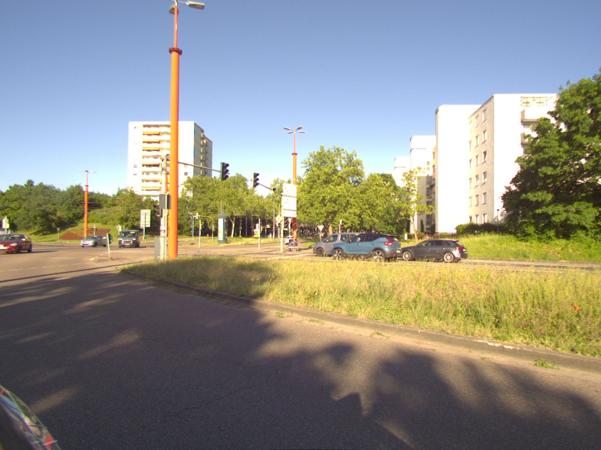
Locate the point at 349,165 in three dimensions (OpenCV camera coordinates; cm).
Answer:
(815, -954, 6132)

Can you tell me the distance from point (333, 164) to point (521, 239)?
117ft

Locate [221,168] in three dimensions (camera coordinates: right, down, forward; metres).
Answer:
(-5.19, -3.64, 24.94)

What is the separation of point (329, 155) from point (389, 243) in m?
44.1

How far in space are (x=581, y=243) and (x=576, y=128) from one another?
846 cm

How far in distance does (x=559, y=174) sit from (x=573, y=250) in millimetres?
5620

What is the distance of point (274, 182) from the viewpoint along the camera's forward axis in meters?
78.0

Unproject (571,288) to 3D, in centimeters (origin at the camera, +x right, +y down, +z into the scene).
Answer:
(376, 86, 504)

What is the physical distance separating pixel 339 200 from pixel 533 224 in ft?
100

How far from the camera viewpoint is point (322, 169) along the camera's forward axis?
5968 centimetres

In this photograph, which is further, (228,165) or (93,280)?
(228,165)

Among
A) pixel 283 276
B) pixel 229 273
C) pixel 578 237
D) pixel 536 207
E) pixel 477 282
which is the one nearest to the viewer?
pixel 477 282

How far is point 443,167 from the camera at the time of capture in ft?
186

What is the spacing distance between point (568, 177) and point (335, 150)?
128 feet

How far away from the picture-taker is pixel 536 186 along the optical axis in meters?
29.8

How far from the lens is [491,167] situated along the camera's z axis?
155 feet

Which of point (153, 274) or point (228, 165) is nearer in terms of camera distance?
point (153, 274)

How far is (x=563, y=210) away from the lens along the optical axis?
26964 millimetres

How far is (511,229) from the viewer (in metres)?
39.1

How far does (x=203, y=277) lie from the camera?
32.3 feet

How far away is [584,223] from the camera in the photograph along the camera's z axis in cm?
2648

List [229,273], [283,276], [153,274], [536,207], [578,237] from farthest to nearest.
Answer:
[536,207] > [578,237] > [153,274] > [229,273] > [283,276]

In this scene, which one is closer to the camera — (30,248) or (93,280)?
(93,280)
